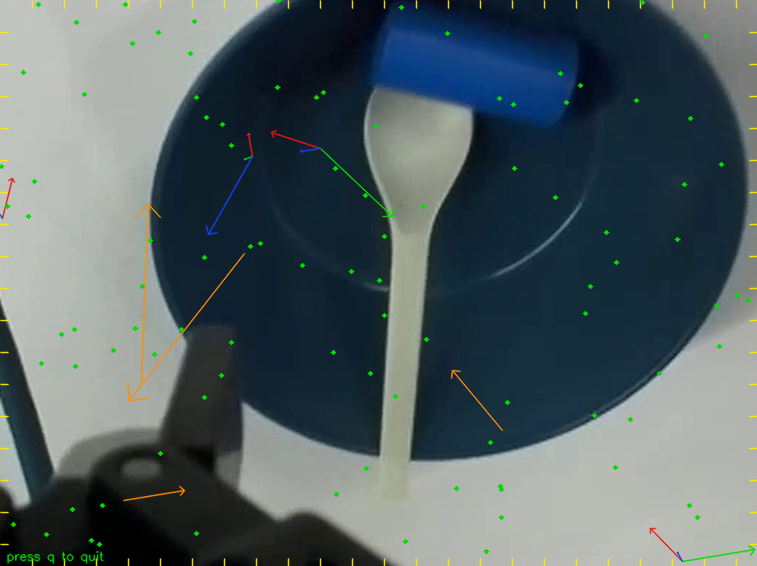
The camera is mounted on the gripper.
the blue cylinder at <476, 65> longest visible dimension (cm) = 6
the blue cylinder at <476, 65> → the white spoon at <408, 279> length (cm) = 8
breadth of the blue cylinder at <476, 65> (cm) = 3
